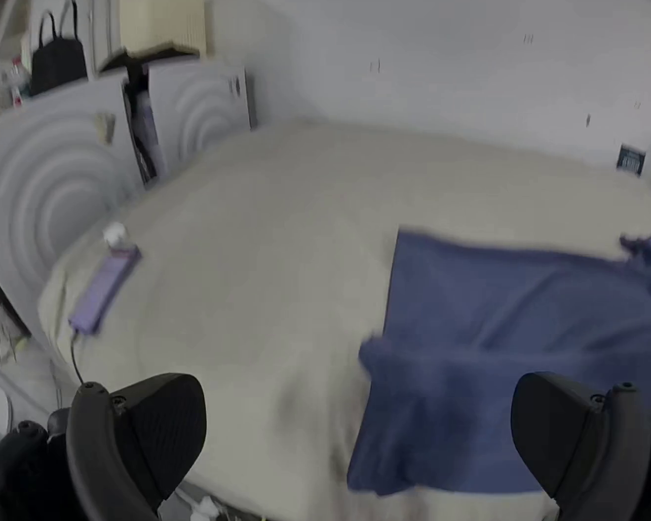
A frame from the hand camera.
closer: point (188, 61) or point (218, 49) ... point (188, 61)
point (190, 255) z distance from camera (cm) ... 40.5
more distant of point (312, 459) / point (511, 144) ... point (511, 144)
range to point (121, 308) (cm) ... 32.6
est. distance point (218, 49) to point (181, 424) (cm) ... 171.8
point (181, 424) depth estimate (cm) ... 6.8
